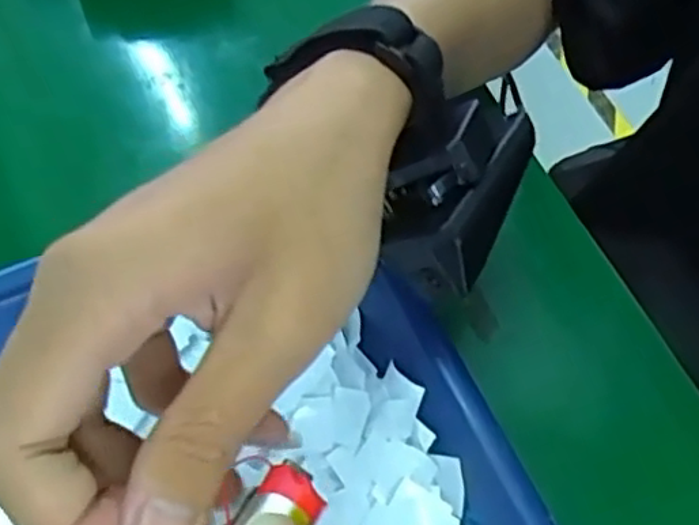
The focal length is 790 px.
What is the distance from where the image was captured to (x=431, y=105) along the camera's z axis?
23.5cm

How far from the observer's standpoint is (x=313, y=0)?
0.471m

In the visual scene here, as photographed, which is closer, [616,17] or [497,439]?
[497,439]

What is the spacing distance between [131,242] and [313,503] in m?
0.071

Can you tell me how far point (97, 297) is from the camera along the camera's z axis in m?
0.169

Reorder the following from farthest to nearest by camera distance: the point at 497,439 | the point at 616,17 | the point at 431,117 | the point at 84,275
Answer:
the point at 616,17 > the point at 497,439 > the point at 431,117 > the point at 84,275

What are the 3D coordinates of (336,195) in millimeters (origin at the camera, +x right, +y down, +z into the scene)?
(-3, -17, 196)

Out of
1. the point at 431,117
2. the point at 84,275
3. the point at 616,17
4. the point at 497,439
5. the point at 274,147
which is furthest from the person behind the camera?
the point at 616,17

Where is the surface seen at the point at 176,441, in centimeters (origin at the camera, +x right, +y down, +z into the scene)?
(-3.8, 3.9, 17.8)

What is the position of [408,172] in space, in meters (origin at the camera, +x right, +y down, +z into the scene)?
(0.018, -0.028, 0.240)

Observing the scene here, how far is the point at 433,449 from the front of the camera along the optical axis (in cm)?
28.1

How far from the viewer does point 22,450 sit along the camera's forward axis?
166 mm

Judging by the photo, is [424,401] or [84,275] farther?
[424,401]

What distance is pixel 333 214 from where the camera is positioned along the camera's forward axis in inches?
7.67

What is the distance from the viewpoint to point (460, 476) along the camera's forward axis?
277 mm

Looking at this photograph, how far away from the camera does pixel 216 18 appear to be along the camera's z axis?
0.456 m

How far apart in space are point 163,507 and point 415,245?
106 mm

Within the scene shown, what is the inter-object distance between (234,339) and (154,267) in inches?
0.98

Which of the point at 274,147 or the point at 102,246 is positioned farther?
the point at 274,147

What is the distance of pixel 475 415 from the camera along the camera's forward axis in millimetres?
270

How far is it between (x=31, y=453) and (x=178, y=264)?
4.8 centimetres

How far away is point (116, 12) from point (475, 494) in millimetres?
317

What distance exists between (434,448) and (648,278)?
4.68 inches
